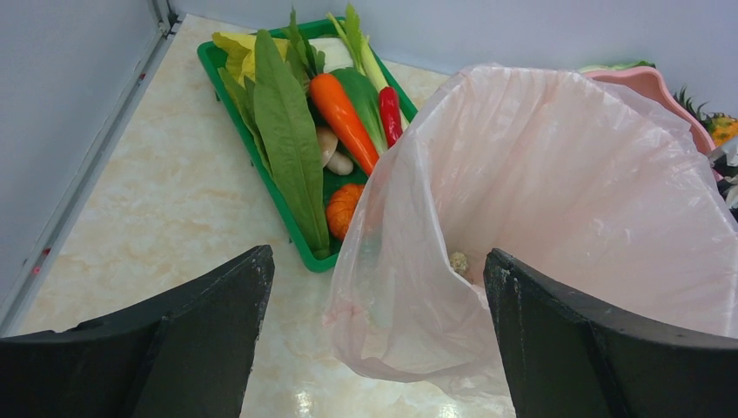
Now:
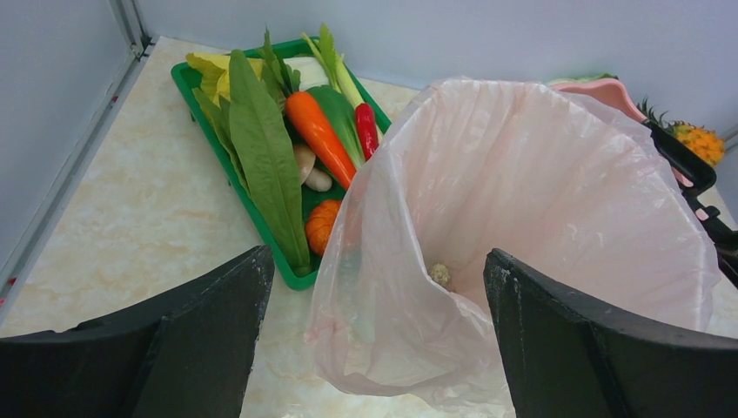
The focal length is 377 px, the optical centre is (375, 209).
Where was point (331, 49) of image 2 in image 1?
[356, 30]
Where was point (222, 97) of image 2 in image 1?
[247, 77]
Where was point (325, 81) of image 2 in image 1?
[350, 63]
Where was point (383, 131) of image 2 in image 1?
[408, 117]
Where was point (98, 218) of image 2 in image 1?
[126, 194]
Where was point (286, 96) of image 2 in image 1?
[310, 77]
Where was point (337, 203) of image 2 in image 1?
[358, 187]
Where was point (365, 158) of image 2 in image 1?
[387, 144]
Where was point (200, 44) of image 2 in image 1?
[226, 23]
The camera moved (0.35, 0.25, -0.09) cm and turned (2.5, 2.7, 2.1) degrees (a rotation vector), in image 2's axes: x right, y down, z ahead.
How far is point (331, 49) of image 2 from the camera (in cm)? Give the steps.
Match in image 1: (356, 30)
Lens distortion: small
Without the rotation = (356, 30) rotated by (-2.5, -2.7, -2.1) degrees = (333, 50)
Disparity in x = 333 - 331 = 2 px, too small to triangulate
Depth ~ 55.2 cm
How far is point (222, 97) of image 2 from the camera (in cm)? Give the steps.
Match in image 1: (247, 77)
Lens distortion: small
Without the rotation = (247, 77) rotated by (-2.5, -2.7, -2.1) degrees = (224, 98)
Disparity in x = 224 - 222 = 2 px, too small to triangulate
Depth ~ 44.2 cm
